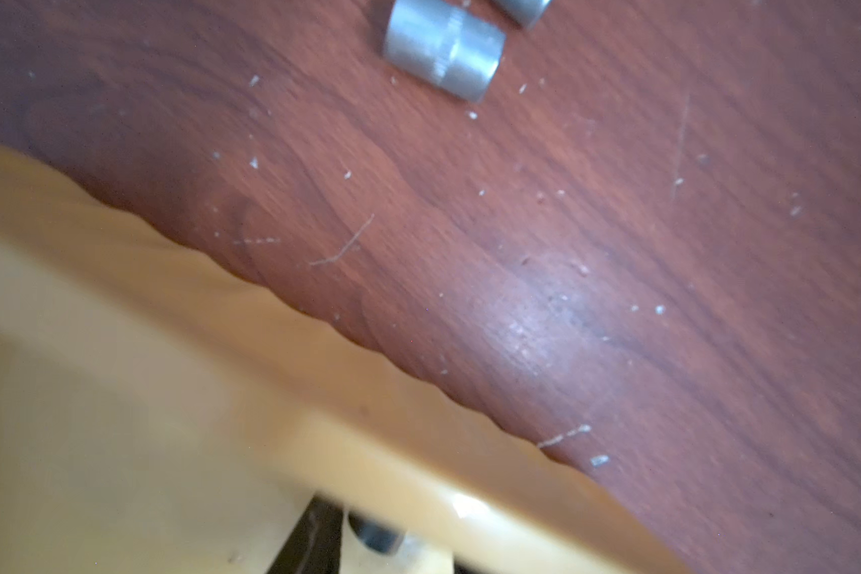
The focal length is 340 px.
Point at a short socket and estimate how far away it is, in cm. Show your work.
Position in the image: (442, 45)
Edge pixels: (390, 18), (495, 70)
Size in pixels = sqrt((495 - 390)^2 + (70 - 18)^2) = 117 px
Actual size: about 2.4 cm
Depth = focal length * actual size / size in pixels = 340 * 2.4 / 117 = 7.0 cm
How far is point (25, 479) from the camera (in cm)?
9.3
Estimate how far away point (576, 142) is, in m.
0.089
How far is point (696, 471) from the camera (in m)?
0.108
